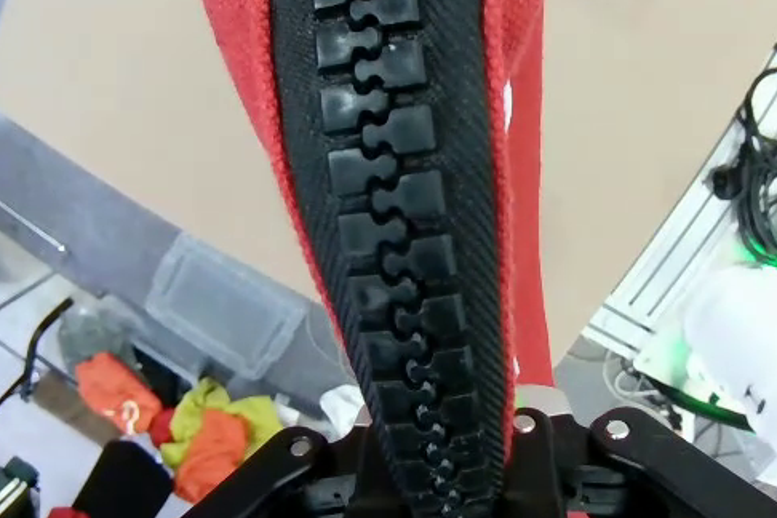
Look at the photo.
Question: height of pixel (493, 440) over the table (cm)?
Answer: Around 36.9 cm.

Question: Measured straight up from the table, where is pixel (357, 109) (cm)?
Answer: Around 36.7 cm.

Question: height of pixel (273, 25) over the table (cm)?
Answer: Around 35.9 cm.

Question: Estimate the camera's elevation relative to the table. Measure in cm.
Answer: Around 43.3 cm.

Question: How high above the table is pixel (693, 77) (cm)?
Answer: Around 0.0 cm.

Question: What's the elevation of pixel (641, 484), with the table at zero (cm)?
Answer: Around 36.3 cm.

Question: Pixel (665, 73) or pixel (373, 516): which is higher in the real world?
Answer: Pixel (373, 516).

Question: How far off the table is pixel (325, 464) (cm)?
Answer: Around 35.2 cm.

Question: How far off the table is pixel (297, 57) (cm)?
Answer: Around 36.3 cm.

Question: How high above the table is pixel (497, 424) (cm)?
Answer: Around 36.8 cm.

